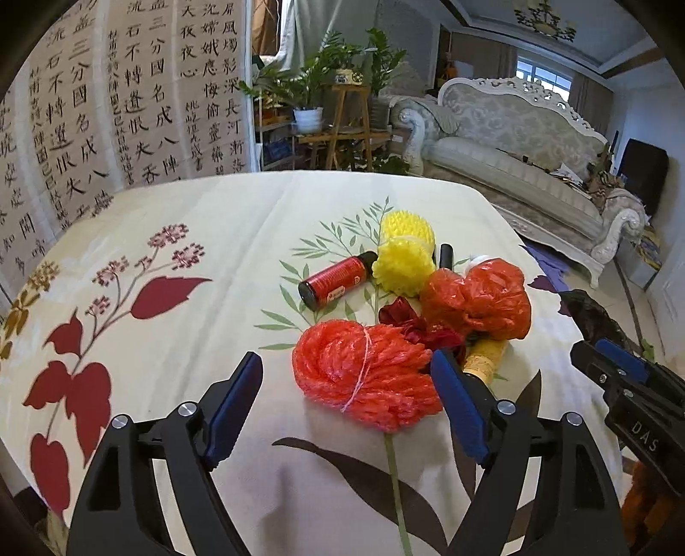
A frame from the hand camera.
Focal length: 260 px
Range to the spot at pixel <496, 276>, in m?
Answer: 0.140 m
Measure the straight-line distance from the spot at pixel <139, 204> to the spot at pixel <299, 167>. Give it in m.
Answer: 1.410 m
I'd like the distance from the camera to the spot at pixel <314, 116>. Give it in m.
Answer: 1.111 m
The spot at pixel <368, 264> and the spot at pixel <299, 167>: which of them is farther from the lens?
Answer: The spot at pixel <299, 167>
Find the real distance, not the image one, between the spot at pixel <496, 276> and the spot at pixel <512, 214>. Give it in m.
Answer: 1.623 m
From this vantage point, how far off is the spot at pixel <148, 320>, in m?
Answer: 0.174 m
